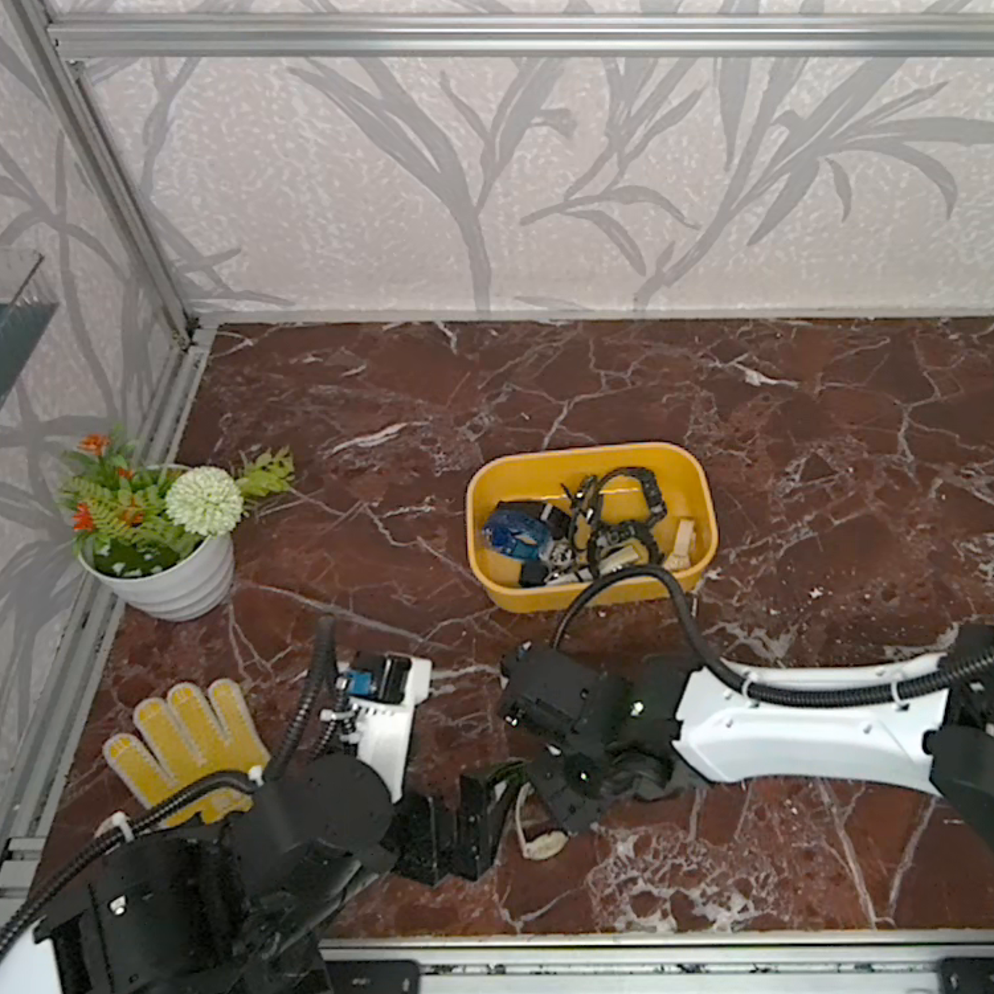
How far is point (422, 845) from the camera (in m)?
0.62
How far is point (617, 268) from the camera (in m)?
1.22
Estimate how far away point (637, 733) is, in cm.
62.2
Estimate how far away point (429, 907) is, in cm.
80.5
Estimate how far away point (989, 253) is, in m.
1.21
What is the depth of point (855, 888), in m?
0.81
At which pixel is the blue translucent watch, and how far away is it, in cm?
(522, 530), 97.4 cm
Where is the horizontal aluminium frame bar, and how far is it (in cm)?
(74, 36), 94.7 cm
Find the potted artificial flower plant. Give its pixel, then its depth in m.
(162, 544), 0.901 m
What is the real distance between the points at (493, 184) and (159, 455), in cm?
49.9
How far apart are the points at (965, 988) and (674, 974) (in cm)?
22.7
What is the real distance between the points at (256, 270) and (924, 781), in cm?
99.8
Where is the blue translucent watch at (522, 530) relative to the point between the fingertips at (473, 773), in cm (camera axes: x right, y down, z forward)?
1.6, -15.1, 24.5
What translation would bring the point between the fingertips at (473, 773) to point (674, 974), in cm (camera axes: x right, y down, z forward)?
15.4, 18.2, 5.5
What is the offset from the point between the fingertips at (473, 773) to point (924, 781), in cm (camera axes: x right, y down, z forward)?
26.3, -8.2, -22.7
